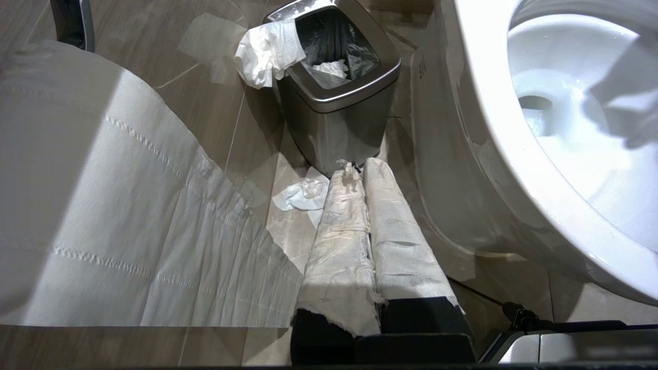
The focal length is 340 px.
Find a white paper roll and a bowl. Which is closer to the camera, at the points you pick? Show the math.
White paper roll: at (103, 205), depth ≈ 13.6 cm
Bowl: at (561, 139), depth ≈ 54.9 cm
Comparison: 13.6 < 54.9
Closer to the camera: white paper roll
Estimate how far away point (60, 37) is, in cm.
14.4
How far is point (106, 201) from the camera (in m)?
0.14
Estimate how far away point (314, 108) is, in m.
0.54
